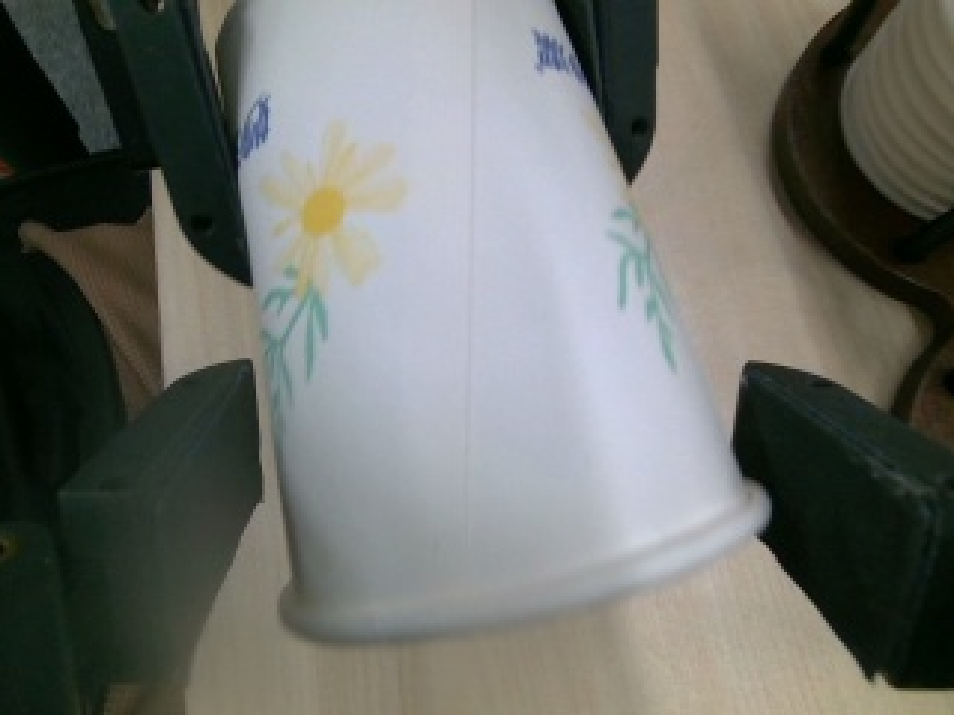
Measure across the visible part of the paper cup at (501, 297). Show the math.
True size ≈ 5.0 cm
Endpoints: (260, 326), (663, 279)
Apparent size = √((663 − 260)² + (326 − 279)²) = 406 px
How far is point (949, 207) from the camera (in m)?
0.165
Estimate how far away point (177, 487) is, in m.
0.066
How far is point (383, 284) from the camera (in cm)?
7.2
